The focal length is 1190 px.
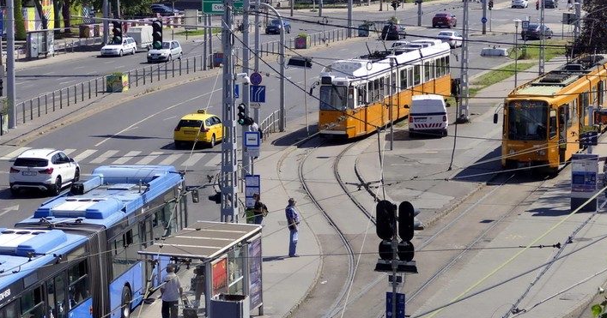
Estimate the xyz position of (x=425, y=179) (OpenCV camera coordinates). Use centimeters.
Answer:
(402, 68, 3924)

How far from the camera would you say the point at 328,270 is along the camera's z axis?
94.8ft

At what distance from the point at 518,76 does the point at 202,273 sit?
4944cm

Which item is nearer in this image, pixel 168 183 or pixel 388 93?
pixel 168 183

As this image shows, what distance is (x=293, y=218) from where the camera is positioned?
2962cm

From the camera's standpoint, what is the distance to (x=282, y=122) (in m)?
51.1

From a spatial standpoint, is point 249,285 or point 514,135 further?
point 514,135

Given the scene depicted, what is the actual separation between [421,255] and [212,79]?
39805 mm

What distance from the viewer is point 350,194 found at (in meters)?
37.5

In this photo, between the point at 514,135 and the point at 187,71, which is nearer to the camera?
the point at 514,135

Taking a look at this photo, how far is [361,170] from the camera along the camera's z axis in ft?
135

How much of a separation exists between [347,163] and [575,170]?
449 inches

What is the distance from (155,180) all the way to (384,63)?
2344cm

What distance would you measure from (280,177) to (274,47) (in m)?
37.3

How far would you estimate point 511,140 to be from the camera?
129 ft

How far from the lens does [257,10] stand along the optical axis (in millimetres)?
35702

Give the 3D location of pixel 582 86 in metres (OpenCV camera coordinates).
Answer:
(9.75, -2.55, 41.87)

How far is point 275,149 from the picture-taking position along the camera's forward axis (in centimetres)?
4645

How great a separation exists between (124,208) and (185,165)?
1809 cm

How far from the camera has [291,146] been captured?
1854 inches

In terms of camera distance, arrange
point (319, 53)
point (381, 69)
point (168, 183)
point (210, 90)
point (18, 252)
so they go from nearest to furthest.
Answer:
1. point (18, 252)
2. point (168, 183)
3. point (381, 69)
4. point (210, 90)
5. point (319, 53)

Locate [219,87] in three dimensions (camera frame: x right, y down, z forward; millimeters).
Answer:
(-4635, -3923, 65263)

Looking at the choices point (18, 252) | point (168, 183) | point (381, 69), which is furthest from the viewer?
point (381, 69)
